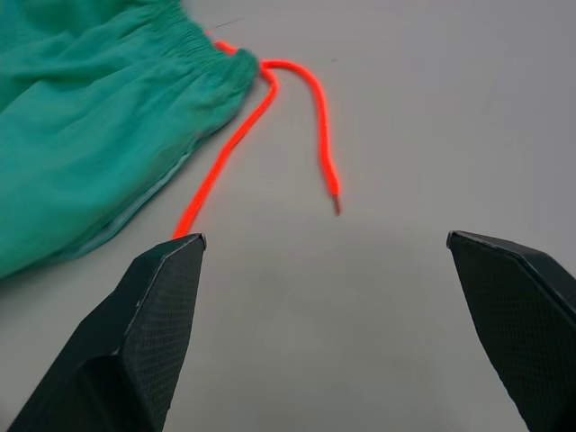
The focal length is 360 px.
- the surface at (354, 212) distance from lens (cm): 17.3
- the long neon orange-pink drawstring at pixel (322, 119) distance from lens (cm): 22.3
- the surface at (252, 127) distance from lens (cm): 23.1
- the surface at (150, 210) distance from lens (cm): 20.2
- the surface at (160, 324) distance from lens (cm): 6.7
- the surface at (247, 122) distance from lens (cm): 23.3
